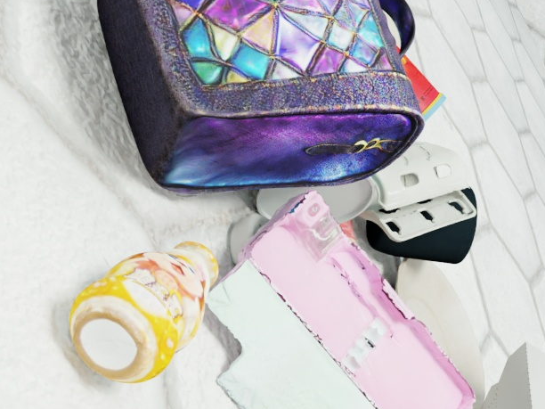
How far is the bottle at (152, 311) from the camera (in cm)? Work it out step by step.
Edges: (70, 311), (204, 311)
Physical size ≈ 8.0 cm
Size in the image = 204 - 70 = 134 px
Focal length ≈ 820 px
Distance = focal length * physical size / size in the image = 820 * 8.0 / 134 = 49.0 cm
